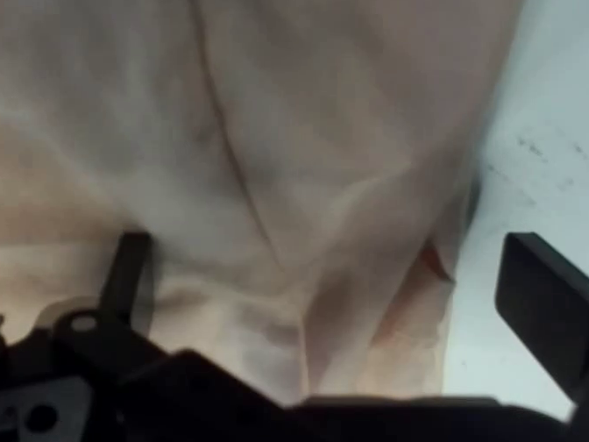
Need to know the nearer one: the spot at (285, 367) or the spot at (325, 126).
the spot at (325, 126)
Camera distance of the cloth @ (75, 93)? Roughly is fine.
130 mm
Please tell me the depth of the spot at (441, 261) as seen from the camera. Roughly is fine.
178 mm
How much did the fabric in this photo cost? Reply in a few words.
Can't tell from the photo.
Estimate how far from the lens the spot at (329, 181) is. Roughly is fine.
154 mm
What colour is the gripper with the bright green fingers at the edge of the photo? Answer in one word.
Black
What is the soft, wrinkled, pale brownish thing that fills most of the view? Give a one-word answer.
Cloth
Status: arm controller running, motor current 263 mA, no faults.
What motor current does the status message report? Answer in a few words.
263 mA
